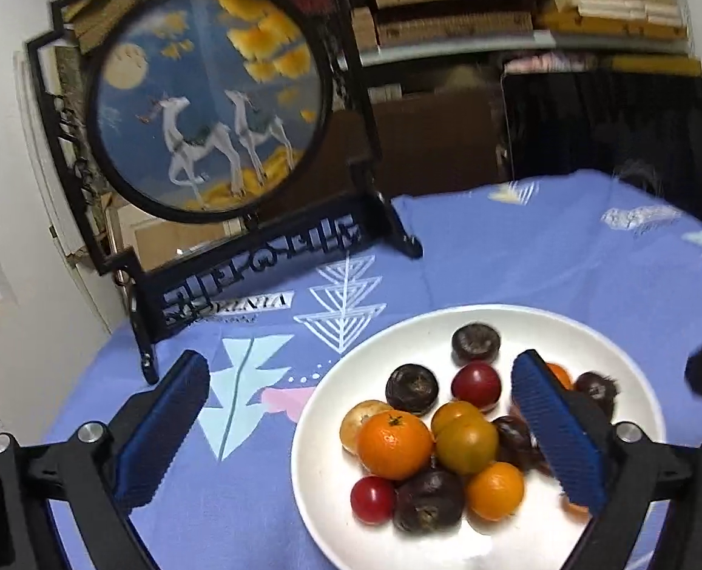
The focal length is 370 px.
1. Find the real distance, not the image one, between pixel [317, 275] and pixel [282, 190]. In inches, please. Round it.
About 5 in.
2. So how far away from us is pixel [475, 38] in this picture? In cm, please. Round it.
About 95 cm.
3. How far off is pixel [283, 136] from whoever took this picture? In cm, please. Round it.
About 43 cm.
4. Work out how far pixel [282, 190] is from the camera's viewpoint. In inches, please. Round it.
About 18 in.
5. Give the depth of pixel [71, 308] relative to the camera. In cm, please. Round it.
About 110 cm.
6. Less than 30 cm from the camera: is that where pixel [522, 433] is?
Yep.
